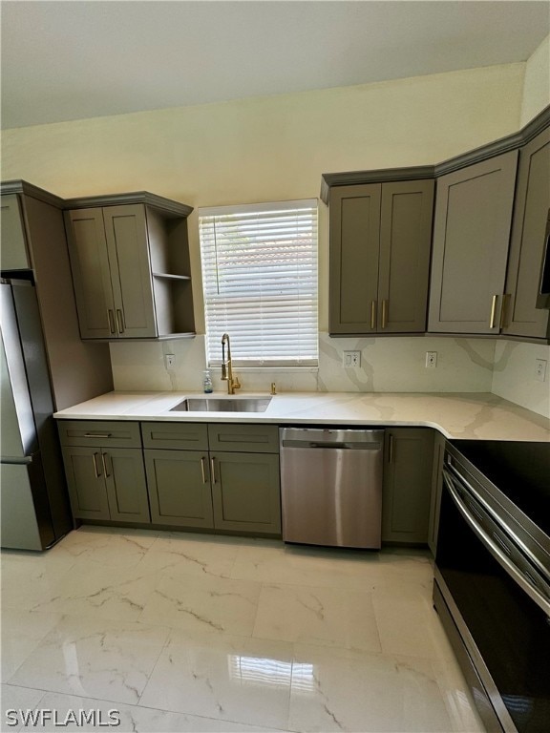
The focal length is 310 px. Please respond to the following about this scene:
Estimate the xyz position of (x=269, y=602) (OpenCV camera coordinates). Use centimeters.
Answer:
(-3, 132, 173)

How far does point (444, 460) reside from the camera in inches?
63.9

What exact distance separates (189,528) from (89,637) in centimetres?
78

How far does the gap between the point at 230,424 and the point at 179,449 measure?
42 centimetres

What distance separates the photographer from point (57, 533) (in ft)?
7.38

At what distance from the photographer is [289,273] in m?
2.43

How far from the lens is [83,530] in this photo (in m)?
2.38

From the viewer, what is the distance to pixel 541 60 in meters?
1.80

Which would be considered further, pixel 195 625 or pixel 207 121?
pixel 207 121

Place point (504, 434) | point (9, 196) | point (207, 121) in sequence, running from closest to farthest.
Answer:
1. point (504, 434)
2. point (9, 196)
3. point (207, 121)

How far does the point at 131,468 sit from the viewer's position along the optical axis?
222cm

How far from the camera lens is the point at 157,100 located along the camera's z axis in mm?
2236

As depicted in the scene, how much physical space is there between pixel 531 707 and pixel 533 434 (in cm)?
107

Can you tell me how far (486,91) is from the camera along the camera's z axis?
6.56 feet

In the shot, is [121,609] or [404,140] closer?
[121,609]

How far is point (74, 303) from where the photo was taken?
234cm

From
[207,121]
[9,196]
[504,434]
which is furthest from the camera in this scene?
[207,121]

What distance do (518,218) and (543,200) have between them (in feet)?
0.53

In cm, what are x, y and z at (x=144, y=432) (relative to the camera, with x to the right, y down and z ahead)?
(-90, 46, 214)

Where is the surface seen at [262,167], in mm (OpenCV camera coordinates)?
(-96, -1488, 2314)

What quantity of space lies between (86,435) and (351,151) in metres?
2.77

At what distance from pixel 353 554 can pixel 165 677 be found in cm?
122

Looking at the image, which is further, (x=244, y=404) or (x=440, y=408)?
(x=244, y=404)
